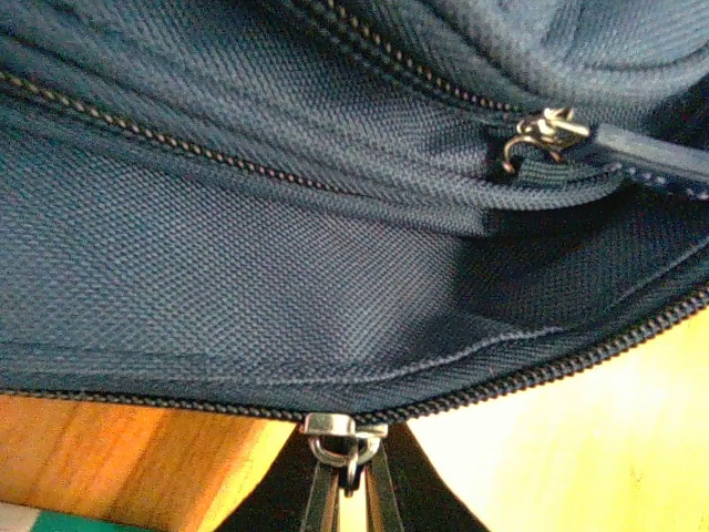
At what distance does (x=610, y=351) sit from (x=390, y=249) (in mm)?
41

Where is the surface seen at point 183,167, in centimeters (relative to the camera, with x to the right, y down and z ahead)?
(-2.6, -1.6, 6.8)

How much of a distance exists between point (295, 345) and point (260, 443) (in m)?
0.053

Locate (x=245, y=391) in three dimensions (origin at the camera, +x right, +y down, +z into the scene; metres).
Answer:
(-0.017, 0.020, 0.069)

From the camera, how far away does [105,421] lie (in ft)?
0.323

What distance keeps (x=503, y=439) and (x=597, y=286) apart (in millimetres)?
84

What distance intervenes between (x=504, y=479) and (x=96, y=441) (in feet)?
0.392

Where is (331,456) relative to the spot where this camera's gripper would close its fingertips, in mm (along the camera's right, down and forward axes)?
(-4, -4, -26)

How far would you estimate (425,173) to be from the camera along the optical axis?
0.069 m

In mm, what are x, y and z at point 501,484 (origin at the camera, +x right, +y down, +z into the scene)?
(49, 70, 139)

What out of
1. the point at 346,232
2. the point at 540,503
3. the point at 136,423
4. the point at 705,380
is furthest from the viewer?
the point at 705,380

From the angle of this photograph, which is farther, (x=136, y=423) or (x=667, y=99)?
(x=136, y=423)

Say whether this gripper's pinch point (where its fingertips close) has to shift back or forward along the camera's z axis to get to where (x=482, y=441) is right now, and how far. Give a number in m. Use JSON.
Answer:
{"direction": "forward", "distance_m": 0.042}

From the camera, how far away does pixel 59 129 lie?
0.061 meters

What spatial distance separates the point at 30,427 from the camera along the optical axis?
0.092 meters

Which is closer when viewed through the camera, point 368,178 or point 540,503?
point 368,178

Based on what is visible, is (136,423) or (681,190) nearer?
(681,190)

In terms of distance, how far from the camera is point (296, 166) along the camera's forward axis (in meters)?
0.067

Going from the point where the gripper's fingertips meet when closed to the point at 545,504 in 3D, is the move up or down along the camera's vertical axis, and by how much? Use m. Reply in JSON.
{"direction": "down", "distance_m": 0.046}

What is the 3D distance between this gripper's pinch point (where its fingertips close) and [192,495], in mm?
45

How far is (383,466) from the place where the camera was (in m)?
0.064

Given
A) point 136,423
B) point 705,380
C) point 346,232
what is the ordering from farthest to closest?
point 705,380 → point 136,423 → point 346,232

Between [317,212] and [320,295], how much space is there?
15mm

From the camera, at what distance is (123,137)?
0.062 metres

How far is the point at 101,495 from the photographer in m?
0.097

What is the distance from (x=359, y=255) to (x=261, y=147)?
2.6cm

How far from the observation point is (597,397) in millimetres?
158
